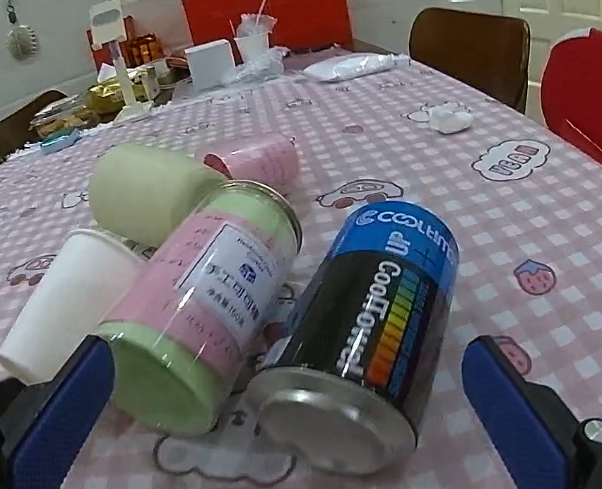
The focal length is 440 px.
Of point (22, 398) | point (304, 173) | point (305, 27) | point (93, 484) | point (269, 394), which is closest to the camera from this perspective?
point (22, 398)

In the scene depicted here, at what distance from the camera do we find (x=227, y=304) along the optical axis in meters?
0.185

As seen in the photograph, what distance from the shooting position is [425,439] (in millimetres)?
168

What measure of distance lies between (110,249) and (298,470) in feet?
0.492

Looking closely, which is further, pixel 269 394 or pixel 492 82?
pixel 492 82

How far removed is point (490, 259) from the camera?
25.7 centimetres

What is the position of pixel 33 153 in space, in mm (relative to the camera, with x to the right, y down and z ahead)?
(-521, -171, 722)

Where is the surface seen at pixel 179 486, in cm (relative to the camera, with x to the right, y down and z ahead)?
(-5.2, 10.8, 16.6)

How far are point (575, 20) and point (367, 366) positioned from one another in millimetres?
2315

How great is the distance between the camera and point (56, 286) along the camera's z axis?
206mm

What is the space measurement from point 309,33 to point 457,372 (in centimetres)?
100.1

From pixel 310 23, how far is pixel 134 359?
1.026 m

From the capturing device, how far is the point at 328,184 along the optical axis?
37.9 cm

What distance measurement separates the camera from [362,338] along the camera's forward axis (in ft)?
0.460

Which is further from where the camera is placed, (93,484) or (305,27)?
(305,27)

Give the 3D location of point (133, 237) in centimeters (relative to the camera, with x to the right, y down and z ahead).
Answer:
(-13.0, -0.5, 32.1)

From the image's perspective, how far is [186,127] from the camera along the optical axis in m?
0.621

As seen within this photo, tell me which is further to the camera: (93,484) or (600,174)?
(600,174)

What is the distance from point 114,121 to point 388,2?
0.907m

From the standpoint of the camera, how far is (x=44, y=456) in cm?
7.1

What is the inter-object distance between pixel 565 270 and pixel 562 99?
1.485 feet

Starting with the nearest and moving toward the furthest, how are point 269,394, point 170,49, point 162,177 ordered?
point 269,394, point 162,177, point 170,49

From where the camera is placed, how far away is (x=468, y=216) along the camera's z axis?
30.0cm
